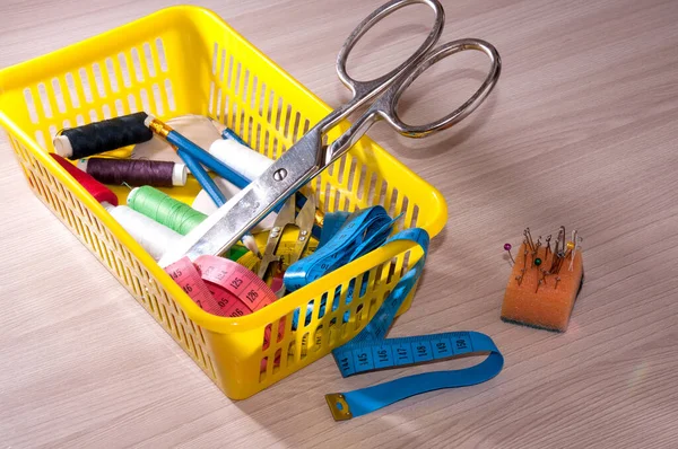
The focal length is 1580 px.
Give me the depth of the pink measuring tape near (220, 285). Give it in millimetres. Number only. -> 830
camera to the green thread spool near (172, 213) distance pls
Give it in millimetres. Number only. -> 902
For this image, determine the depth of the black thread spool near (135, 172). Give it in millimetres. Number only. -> 938
